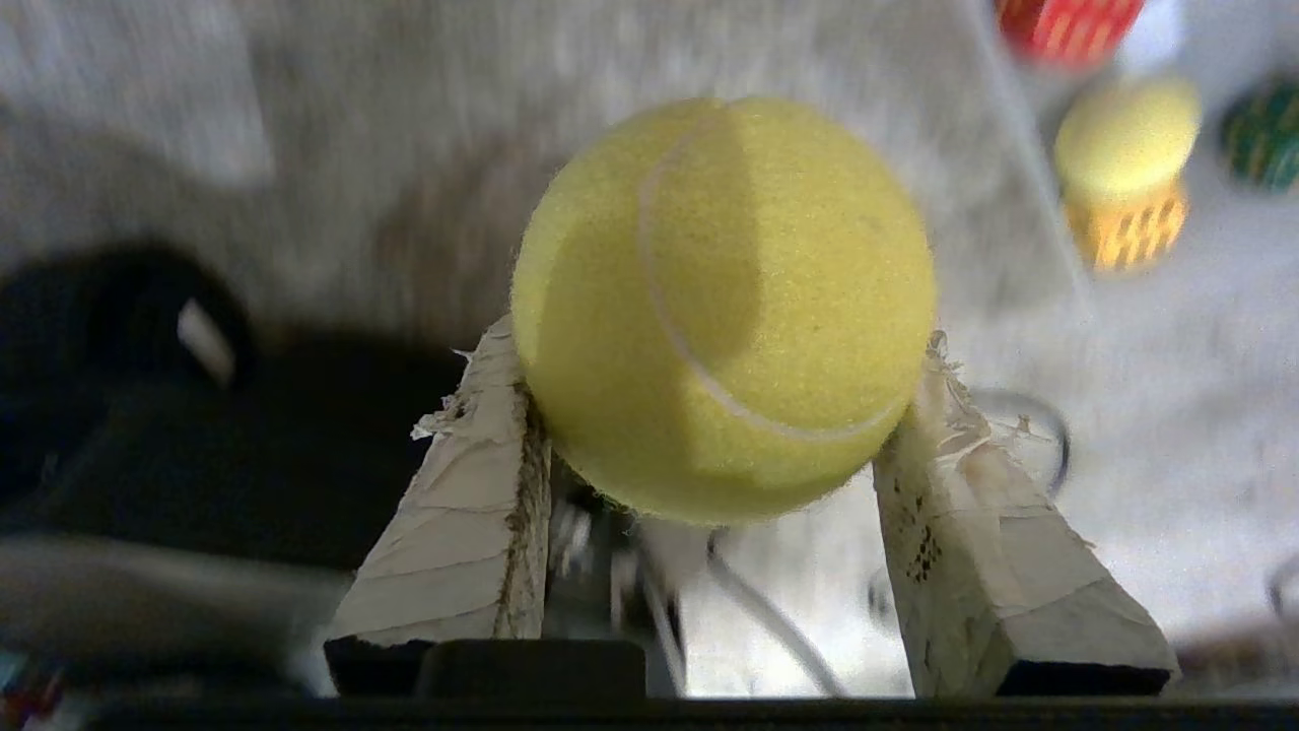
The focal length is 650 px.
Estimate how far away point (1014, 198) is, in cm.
42.0
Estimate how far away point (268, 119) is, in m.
0.36
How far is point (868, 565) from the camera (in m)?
0.71
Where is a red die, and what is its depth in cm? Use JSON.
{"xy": [1067, 31], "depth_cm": 31.0}
